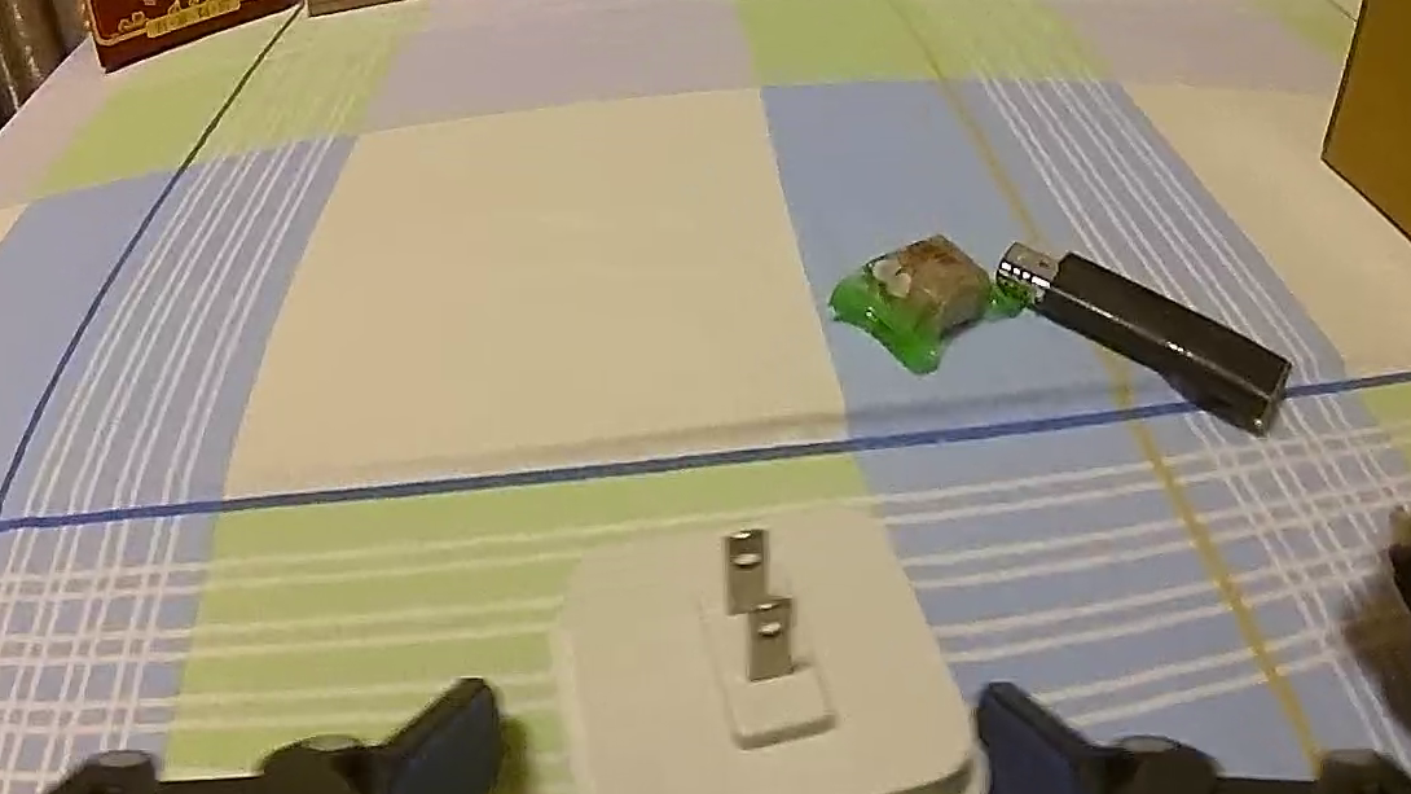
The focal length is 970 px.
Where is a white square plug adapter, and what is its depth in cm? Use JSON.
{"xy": [772, 748], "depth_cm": 13.2}
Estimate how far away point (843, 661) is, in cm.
14.2
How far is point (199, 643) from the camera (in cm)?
17.7
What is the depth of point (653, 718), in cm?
13.5
